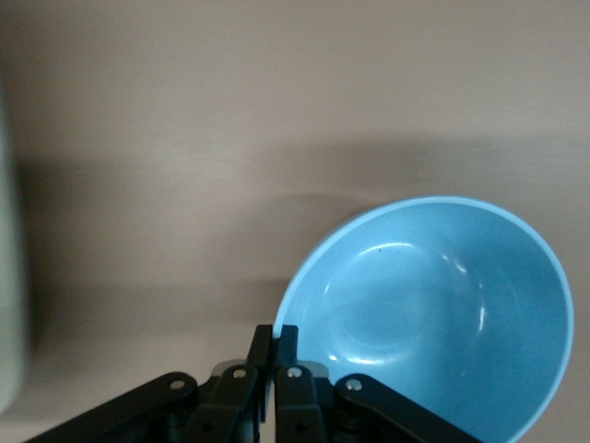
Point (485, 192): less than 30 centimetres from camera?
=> yes
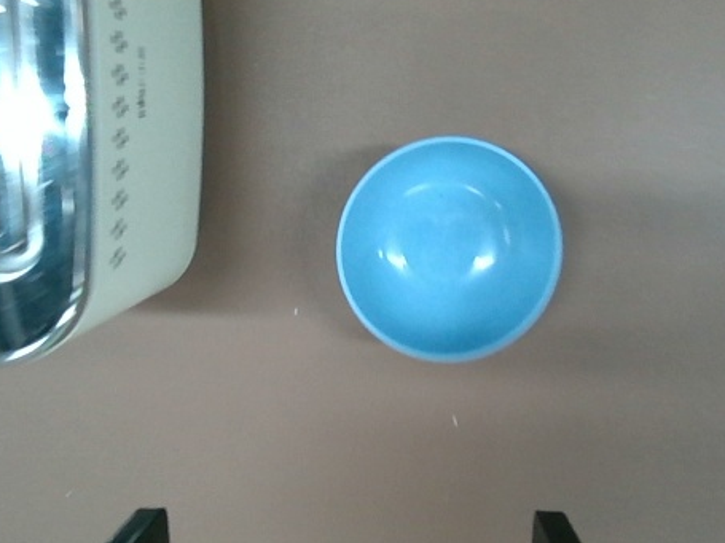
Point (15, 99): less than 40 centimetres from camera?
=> yes
